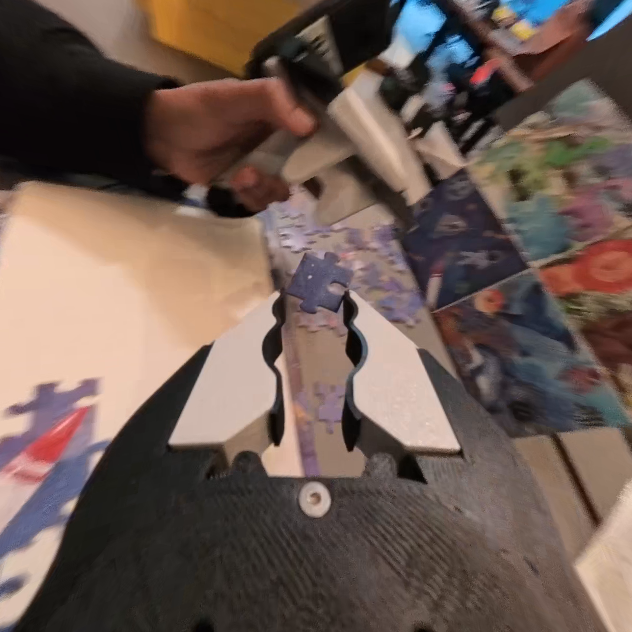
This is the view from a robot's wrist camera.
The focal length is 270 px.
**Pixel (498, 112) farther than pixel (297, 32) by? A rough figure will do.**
5 in

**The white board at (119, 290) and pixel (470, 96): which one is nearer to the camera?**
the white board at (119, 290)

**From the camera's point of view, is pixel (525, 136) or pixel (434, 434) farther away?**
pixel (525, 136)

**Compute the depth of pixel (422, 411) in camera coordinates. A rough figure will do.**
3 in

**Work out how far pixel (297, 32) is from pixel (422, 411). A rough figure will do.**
11 in

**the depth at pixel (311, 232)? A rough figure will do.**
12 in

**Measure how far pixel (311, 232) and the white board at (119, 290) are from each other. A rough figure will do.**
8 in

